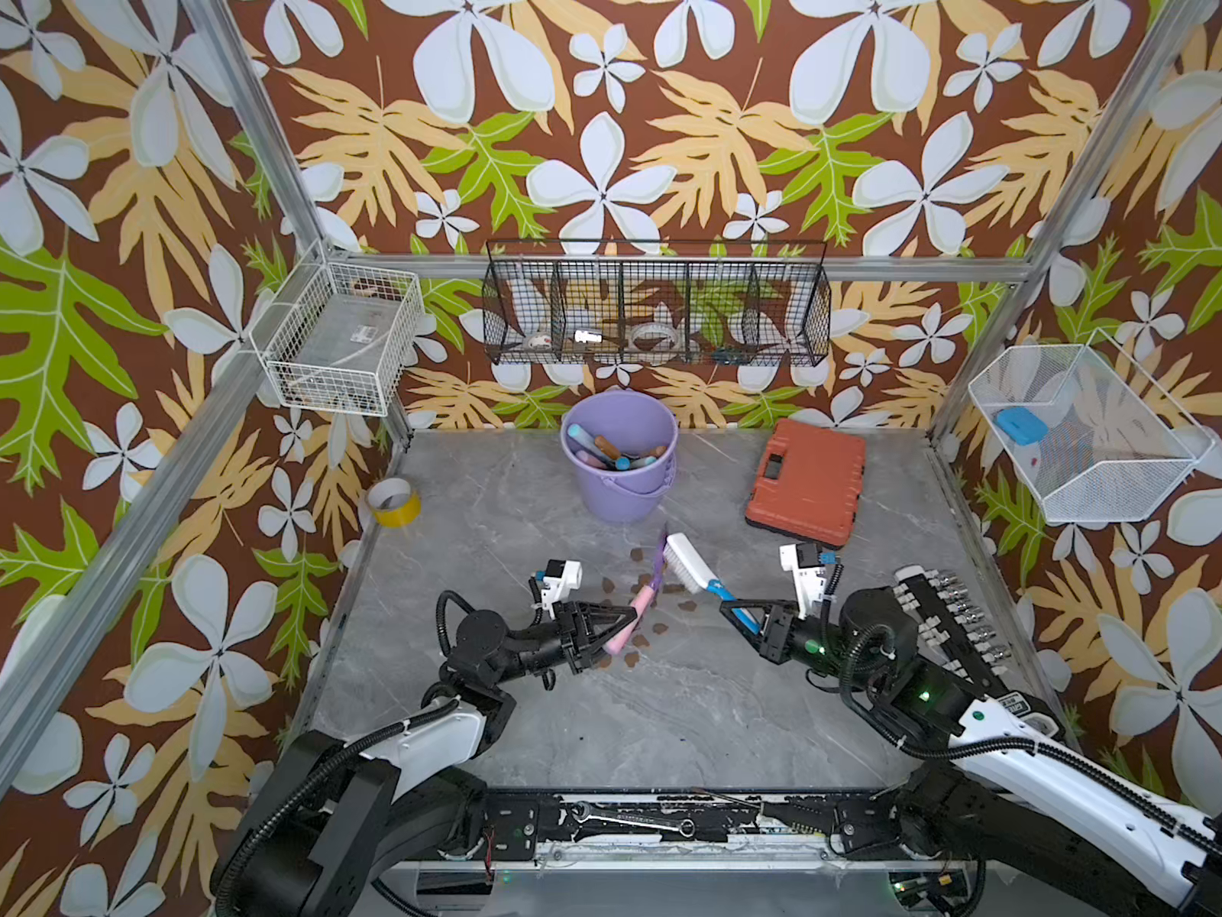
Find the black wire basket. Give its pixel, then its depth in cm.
(578, 301), 98.4 cm
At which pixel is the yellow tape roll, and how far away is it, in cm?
(392, 502), 111.4 cm
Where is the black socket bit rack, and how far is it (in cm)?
(940, 598), 96.6 cm
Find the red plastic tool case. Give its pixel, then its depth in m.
(806, 484), 1.065 m
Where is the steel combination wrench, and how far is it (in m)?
(580, 813), 0.773 m
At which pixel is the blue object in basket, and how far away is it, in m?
(1021, 424), 0.868 m
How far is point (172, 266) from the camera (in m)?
0.65
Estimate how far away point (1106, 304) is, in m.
0.81
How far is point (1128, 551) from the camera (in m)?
0.77
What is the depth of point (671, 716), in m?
0.86
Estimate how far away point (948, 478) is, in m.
1.20
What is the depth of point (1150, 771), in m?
0.74
